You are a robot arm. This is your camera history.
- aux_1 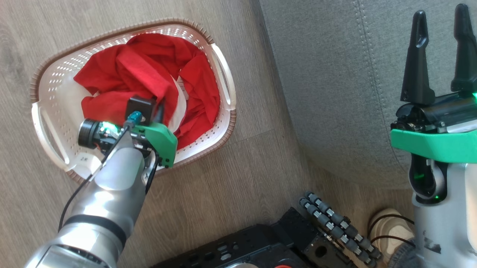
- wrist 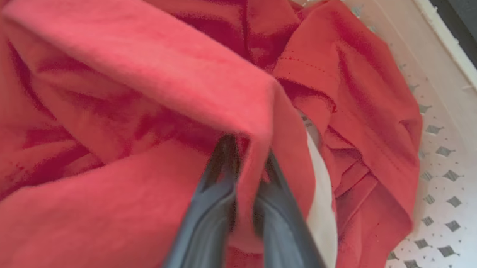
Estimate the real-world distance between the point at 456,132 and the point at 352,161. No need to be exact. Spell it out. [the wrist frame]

Five centimetres.

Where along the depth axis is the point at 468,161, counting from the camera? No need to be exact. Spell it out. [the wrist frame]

Fourteen centimetres.

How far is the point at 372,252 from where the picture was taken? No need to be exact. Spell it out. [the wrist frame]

Seventeen centimetres.

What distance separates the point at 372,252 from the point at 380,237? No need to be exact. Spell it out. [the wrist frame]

One centimetre.

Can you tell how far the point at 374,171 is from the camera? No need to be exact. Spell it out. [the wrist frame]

Seventeen centimetres.

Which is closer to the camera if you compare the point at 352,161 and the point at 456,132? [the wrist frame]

The point at 456,132.

